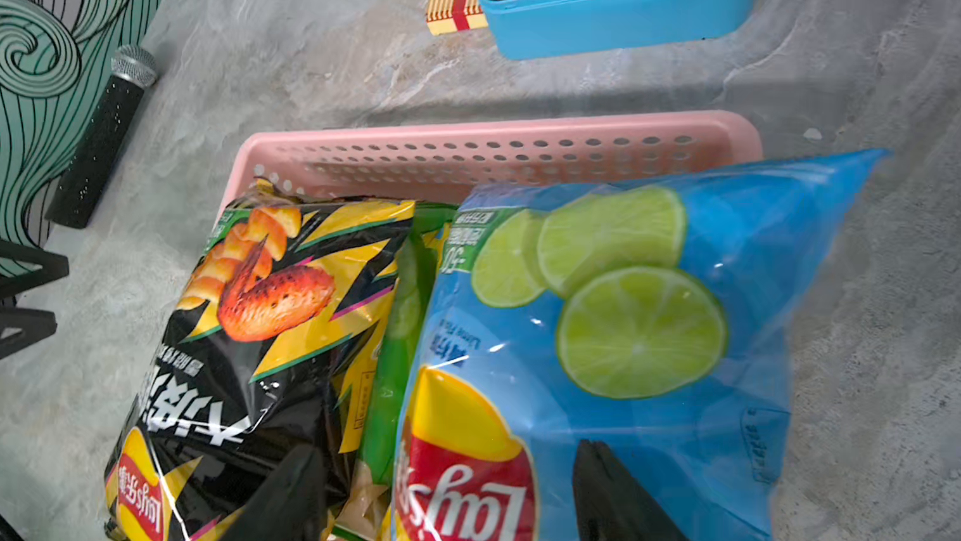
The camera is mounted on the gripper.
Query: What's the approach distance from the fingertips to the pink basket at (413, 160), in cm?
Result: Approx. 22.8 cm
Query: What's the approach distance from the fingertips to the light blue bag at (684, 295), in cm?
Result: Approx. 3.9 cm
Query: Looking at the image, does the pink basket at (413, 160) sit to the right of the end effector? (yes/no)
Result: No
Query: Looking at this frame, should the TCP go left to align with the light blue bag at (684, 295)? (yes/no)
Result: No
